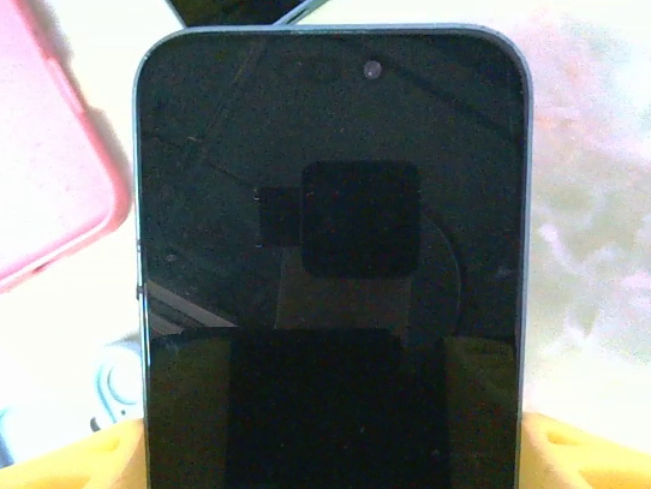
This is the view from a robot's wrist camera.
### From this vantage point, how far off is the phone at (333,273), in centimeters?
Approx. 8.4 centimeters.

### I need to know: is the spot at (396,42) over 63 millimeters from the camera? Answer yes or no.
Yes.

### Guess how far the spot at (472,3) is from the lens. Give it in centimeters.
Approx. 16.6 centimeters.

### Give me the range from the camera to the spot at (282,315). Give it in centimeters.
Approx. 8.5 centimeters.

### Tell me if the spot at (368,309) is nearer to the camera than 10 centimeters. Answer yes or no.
Yes.

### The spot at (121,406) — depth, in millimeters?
Approx. 167 millimeters.

